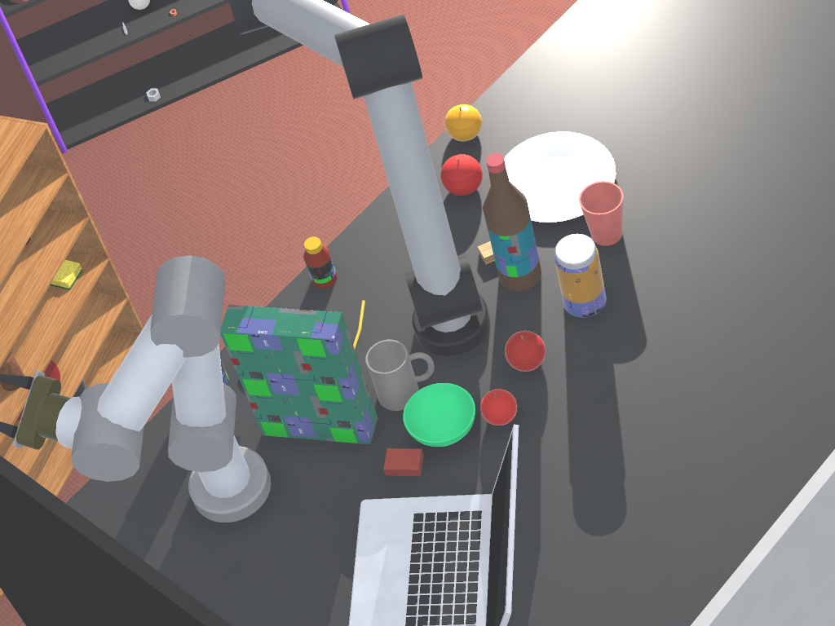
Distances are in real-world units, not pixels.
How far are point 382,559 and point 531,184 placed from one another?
81.7 centimetres

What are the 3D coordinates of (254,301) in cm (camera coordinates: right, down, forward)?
(-39.6, -2.7, 477.2)

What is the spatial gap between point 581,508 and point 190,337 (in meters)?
0.710

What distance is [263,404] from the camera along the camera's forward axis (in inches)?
128.31

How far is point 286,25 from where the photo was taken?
3125 millimetres

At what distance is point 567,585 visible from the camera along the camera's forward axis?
120.13 inches

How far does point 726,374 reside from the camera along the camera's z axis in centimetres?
324.4

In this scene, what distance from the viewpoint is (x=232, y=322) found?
3120mm

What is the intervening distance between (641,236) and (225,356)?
765 mm

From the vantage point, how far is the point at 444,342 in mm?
3348

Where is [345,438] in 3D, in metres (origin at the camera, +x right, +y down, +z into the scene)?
(-0.121, 0.210, 3.287)

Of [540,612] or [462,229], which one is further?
[462,229]

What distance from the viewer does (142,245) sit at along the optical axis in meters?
4.956

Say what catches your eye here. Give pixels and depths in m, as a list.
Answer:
- bottle (510, 230): 3.307 m
- cup (603, 211): 3.472 m

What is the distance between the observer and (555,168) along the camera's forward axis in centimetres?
359.2

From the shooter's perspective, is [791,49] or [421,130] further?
[791,49]

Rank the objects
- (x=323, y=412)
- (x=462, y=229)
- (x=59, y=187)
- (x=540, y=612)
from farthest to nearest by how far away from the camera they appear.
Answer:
(x=59, y=187) > (x=462, y=229) > (x=323, y=412) > (x=540, y=612)

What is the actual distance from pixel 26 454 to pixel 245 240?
0.837 meters
